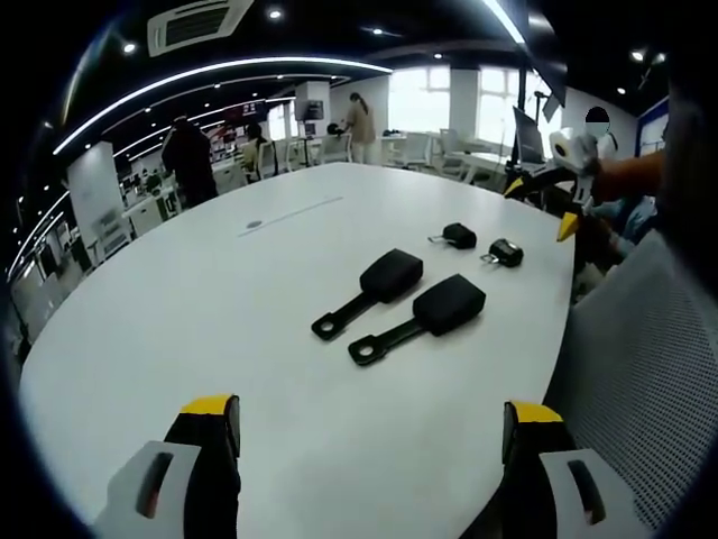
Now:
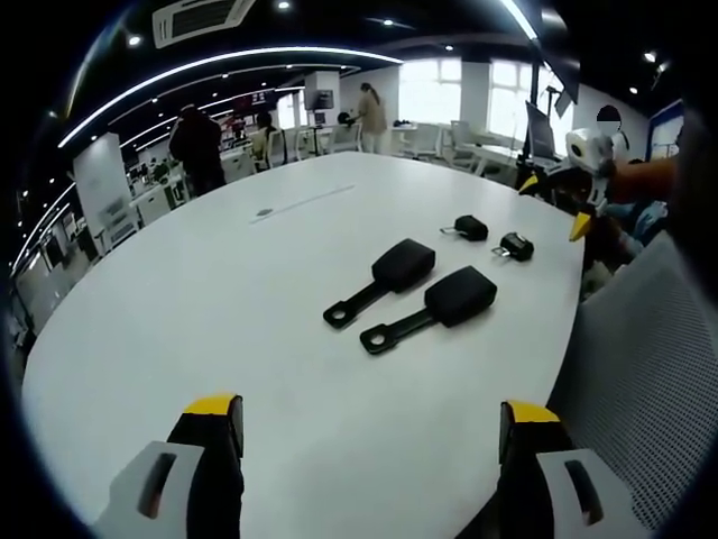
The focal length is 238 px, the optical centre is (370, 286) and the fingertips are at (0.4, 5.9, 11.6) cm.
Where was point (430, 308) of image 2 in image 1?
[418, 317]
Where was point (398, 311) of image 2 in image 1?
[387, 322]
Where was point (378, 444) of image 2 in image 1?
[370, 452]
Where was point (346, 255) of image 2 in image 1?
[333, 266]
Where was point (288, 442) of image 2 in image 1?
[282, 449]
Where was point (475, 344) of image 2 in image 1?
[465, 351]
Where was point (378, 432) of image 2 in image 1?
[369, 441]
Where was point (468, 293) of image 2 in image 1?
[457, 301]
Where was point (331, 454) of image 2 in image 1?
[324, 461]
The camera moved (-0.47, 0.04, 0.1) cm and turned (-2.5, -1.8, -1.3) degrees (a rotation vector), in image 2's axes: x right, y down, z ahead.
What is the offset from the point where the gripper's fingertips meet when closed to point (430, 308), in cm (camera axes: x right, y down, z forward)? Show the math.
In image 1: (418, 317)
Lens distortion: small
With the camera's turn undone = (418, 317) rotated by (2.5, 1.8, 1.3) degrees = (425, 308)
Parallax in x = 425 − 430 = -5 px, too small to triangulate
Depth by eye ≈ 24.5 cm
Right of the camera = (x − centre x) × depth / focal length = (430 − 370) × 24.5 / 238 = 6.2 cm
Down from the camera = (y − centre y) × depth / focal length = (308 − 286) × 24.5 / 238 = 2.3 cm
From the fingertips = (right, down, depth) − fingertips = (6.2, 2.3, 24.5) − (0.4, 5.9, 11.6) = (5.8, -3.6, 12.9) cm
Would closing now pinch that exact spot? no
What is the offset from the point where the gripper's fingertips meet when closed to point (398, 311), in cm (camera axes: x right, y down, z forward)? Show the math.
In image 1: (387, 322)
Lens distortion: small
With the camera's turn undone = (387, 322) rotated by (2.5, 1.8, 1.3) degrees = (394, 312)
Parallax in x = 394 − 398 = -4 px, too small to triangulate
Depth by eye ≈ 25.5 cm
Right of the camera = (x − centre x) × depth / focal length = (398 − 370) × 25.5 / 238 = 3.0 cm
Down from the camera = (y − centre y) × depth / focal length = (311 − 286) × 25.5 / 238 = 2.7 cm
From the fingertips = (right, down, depth) − fingertips = (3.0, 2.7, 25.5) − (0.4, 5.9, 11.6) = (2.6, -3.2, 13.9) cm
Would closing now pinch that exact spot? no
